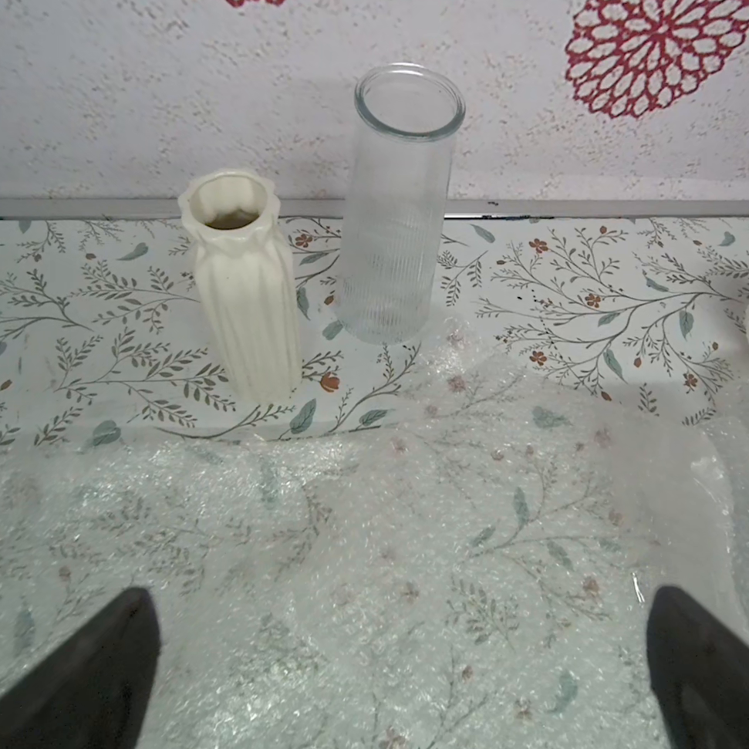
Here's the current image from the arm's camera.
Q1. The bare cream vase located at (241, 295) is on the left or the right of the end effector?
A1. left

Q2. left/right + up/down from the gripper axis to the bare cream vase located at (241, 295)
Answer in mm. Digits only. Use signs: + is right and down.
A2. (-94, 31)

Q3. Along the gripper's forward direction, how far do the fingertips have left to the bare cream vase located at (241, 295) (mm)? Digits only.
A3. 202

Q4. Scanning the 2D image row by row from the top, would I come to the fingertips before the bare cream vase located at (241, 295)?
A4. no

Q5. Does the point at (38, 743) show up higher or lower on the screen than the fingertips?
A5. lower

